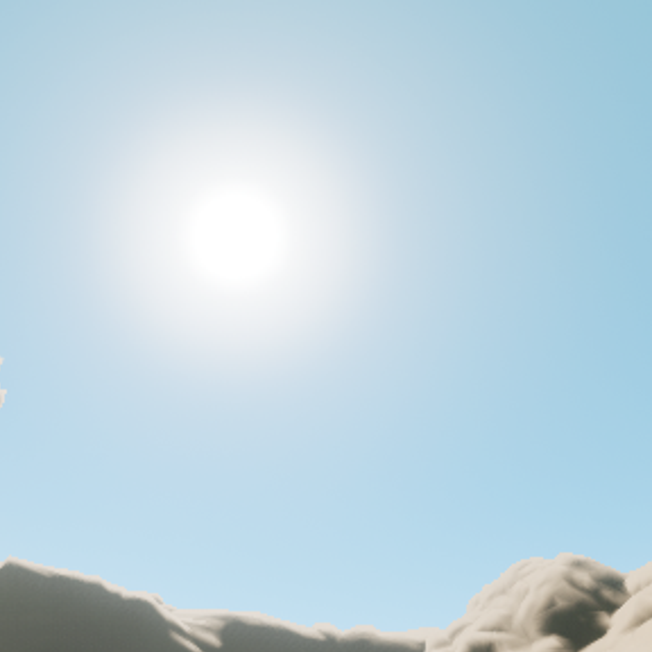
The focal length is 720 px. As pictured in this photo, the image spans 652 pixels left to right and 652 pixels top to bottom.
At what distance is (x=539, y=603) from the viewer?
3127cm

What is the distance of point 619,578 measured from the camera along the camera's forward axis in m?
31.1

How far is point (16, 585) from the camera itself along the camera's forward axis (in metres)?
44.2

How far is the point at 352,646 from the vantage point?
61.8 m

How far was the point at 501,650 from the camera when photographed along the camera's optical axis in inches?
1150

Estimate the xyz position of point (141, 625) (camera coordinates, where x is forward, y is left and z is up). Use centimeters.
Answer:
(4790, 1314, -2146)

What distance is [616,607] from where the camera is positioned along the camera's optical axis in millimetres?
29061

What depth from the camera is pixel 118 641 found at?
155 ft

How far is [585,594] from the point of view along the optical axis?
3054 cm

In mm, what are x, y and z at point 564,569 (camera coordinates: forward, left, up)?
(32893, -11196, -11589)

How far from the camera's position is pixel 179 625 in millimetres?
51647
